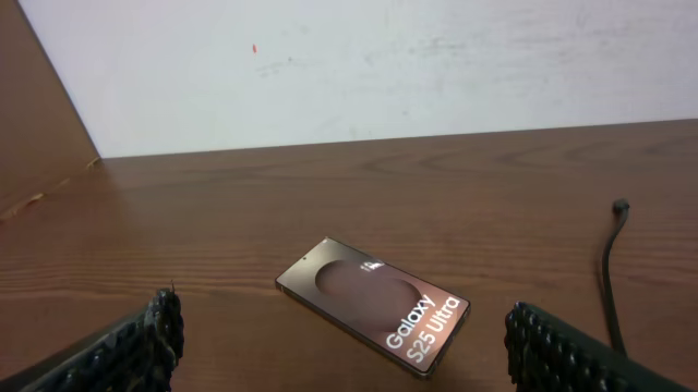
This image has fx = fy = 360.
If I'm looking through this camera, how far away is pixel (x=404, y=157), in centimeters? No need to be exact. The depth is 54 cm.
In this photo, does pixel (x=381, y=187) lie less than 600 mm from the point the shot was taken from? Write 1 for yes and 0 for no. 1
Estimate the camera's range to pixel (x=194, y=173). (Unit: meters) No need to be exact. Around 0.57 m.
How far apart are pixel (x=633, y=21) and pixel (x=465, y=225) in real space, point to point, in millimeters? Somewhere around 407 mm.
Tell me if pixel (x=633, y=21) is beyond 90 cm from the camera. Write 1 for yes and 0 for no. 0
